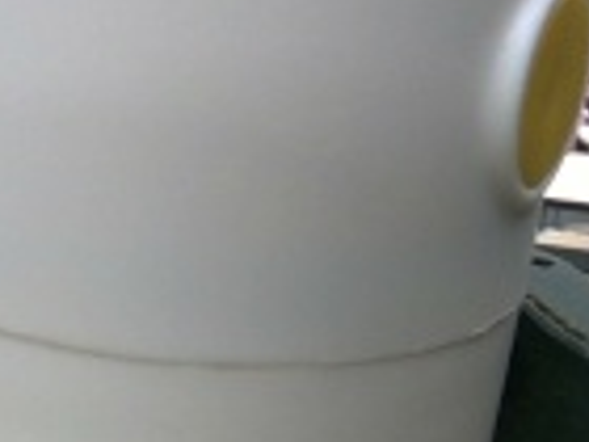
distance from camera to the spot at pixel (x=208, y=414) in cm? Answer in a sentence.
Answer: In camera coordinates, the spot at pixel (x=208, y=414) has a depth of 6.5 centimetres.
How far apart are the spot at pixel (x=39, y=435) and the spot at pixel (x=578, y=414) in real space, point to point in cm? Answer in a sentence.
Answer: The Euclidean distance from the spot at pixel (x=39, y=435) to the spot at pixel (x=578, y=414) measures 4.6 centimetres.
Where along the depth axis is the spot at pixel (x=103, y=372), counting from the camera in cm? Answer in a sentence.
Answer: Along the camera's viewing axis, the spot at pixel (x=103, y=372) is 6.4 centimetres out.
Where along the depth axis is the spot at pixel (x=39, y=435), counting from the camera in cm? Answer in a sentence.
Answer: Measured from the camera, the spot at pixel (x=39, y=435) is 6.5 centimetres away.
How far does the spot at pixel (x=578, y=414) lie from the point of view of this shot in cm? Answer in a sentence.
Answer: The spot at pixel (x=578, y=414) has a depth from the camera of 8.5 centimetres.
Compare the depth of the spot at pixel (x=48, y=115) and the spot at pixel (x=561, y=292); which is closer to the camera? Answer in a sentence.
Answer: The nearer to the camera, of the spot at pixel (x=48, y=115) and the spot at pixel (x=561, y=292), is the spot at pixel (x=48, y=115).
